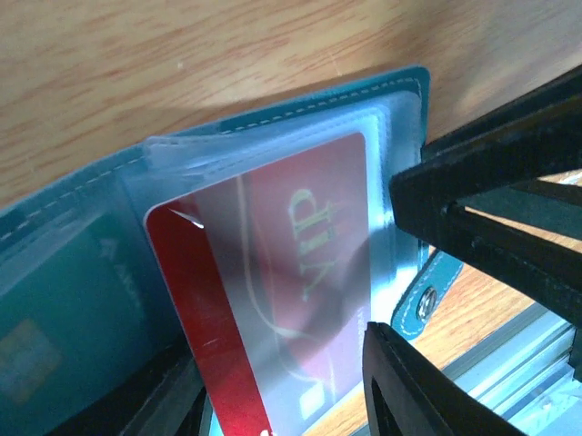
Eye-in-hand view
1. To get rid of the teal card at pixel 55,318 with a single half-width crop, which side should I cut away, right or left?
A: right B: left
B: left
2. To approach the teal card at pixel 55,318, should a gripper at the image's centre head right or left in the picture?
A: left B: right
A: left
